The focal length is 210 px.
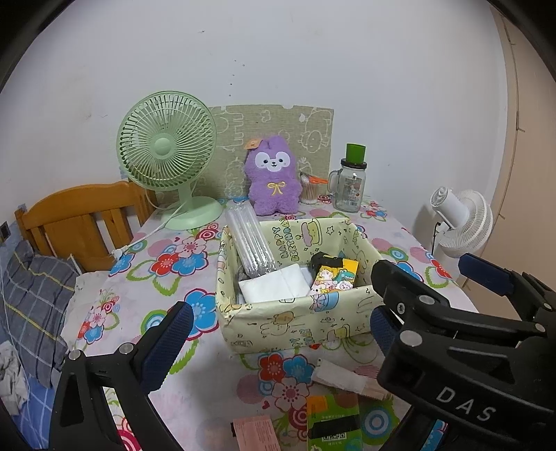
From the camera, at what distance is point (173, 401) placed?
0.169 metres

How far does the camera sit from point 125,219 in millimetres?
600

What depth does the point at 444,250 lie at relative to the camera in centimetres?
65.8

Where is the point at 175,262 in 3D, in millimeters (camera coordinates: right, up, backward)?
(-202, -39, -376)

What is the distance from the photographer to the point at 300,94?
0.500 m

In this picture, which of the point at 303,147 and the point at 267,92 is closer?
the point at 267,92

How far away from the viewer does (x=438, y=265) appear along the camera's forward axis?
377mm

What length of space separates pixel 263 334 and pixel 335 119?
0.607m

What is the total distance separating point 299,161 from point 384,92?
1.257ft

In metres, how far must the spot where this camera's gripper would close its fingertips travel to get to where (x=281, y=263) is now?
0.209

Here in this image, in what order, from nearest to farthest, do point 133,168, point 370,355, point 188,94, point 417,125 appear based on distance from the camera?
1. point 370,355
2. point 188,94
3. point 133,168
4. point 417,125

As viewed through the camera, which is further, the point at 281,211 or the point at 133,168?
the point at 281,211

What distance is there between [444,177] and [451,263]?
64.5 cm

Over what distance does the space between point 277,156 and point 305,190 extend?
127 mm

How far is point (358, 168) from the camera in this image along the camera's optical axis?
499mm

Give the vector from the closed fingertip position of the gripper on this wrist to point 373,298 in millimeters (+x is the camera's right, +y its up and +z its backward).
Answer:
(98, -25, -75)

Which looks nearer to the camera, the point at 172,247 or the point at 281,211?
the point at 172,247

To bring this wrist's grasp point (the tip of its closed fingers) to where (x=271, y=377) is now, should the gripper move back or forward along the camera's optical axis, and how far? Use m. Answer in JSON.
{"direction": "forward", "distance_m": 0.079}

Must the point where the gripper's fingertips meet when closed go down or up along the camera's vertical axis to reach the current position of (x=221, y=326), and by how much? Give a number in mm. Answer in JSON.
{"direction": "down", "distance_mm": 45}

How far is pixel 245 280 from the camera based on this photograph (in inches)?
10.01

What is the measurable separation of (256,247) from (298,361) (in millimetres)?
153

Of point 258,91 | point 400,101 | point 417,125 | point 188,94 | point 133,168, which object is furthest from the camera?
point 417,125

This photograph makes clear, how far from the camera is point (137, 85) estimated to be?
38.9cm

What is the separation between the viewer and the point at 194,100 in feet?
1.038

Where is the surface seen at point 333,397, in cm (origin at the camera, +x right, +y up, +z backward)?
(5.3, -15.5, -16.7)

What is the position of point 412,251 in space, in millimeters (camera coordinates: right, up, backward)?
(299, -21, -419)

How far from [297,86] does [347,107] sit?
165 millimetres
